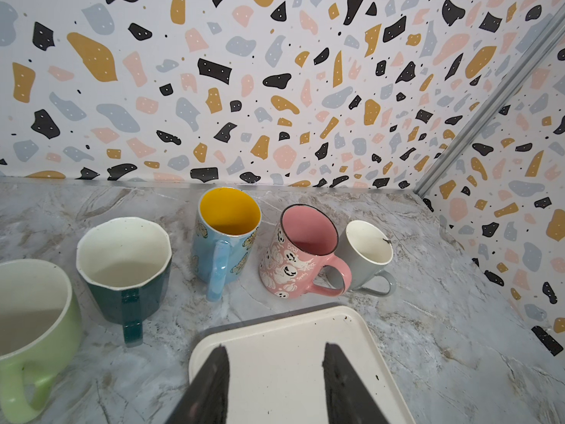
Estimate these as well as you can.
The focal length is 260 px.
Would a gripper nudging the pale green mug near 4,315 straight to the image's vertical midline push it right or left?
right

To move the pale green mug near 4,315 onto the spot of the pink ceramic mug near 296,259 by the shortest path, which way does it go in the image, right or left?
right

